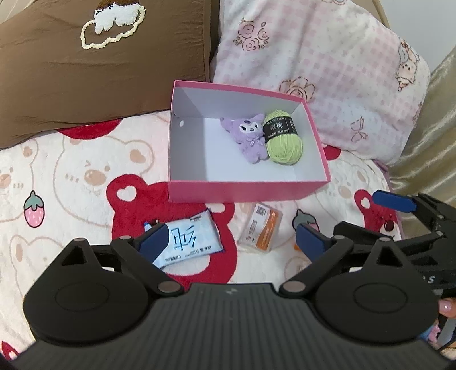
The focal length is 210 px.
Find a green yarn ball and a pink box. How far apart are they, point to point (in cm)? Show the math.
Green yarn ball: at (282, 139), depth ≈ 42.5 cm
Pink box: at (244, 190), depth ≈ 34.8 cm
Difference in the image plane ≈ 12.8 cm
Depth difference = 42.5 − 34.8 = 7.7 cm
Total distance = √(difference in the image plane² + depth difference²) = √(12.8² + 7.7²) = 14.9 cm
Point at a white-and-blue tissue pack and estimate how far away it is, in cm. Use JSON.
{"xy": [191, 239], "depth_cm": 34.7}
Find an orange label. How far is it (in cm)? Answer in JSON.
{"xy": [261, 227], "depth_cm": 37.7}
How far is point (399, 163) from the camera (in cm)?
77.6
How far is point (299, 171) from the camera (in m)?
0.463
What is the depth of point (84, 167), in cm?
36.0
